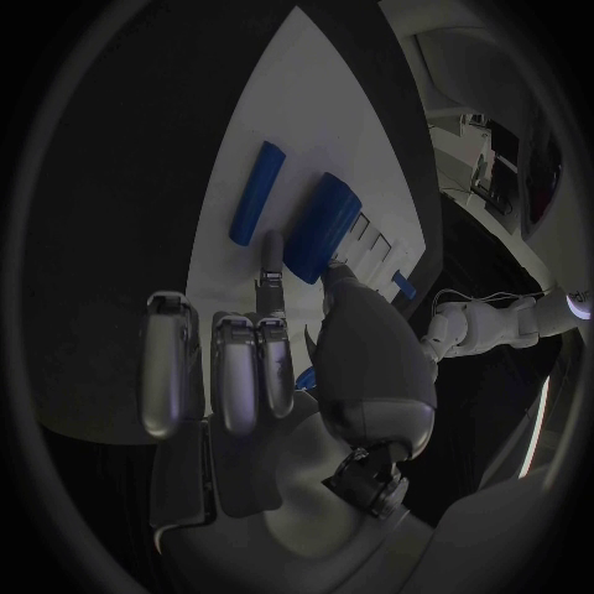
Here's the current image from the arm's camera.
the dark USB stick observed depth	Not in view.
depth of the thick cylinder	4in.
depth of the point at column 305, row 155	4in.
